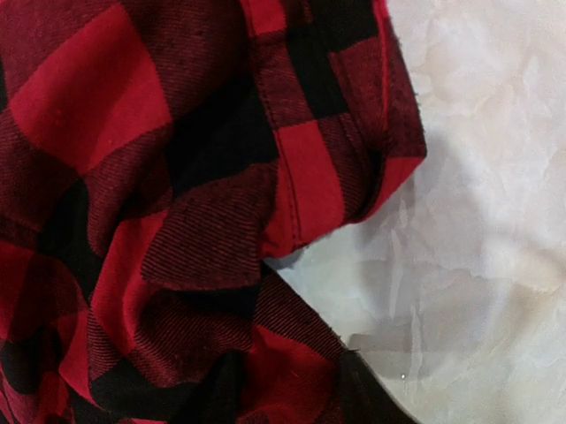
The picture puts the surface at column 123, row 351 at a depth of 81 mm.
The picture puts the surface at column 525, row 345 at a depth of 90 mm.
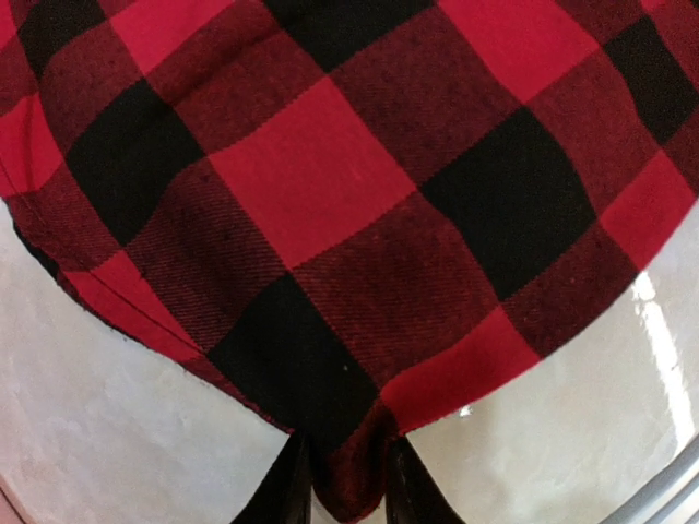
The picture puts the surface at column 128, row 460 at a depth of 98 mm.
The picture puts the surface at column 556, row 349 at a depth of 91 mm.
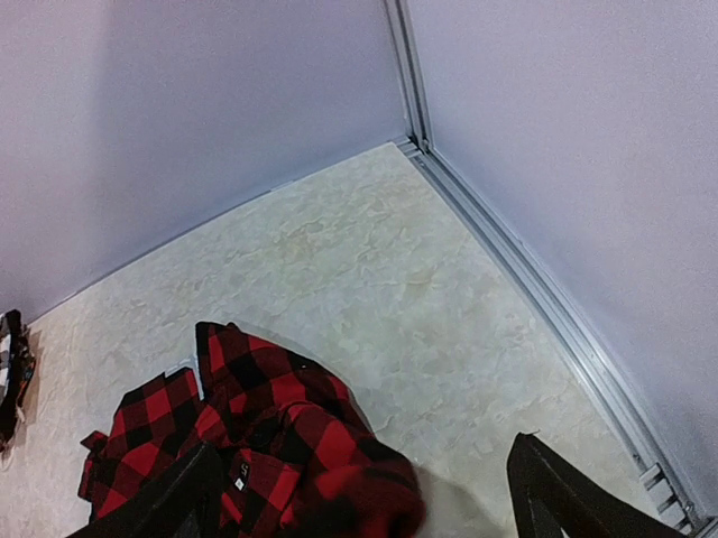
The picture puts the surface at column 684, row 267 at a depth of 223 mm.
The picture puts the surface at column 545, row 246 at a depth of 439 mm.
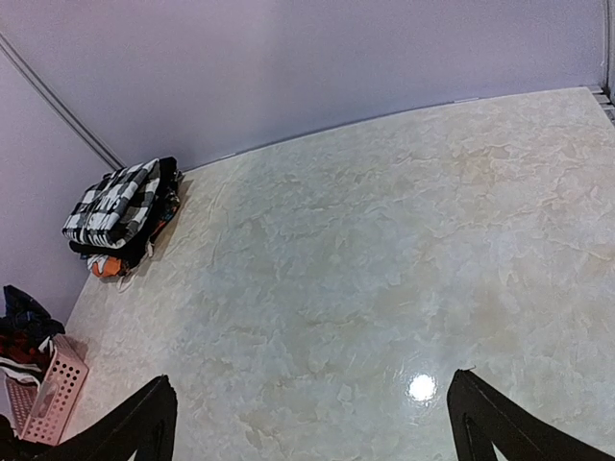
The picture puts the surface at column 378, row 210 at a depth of 411 mm.
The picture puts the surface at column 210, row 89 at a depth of 594 mm.
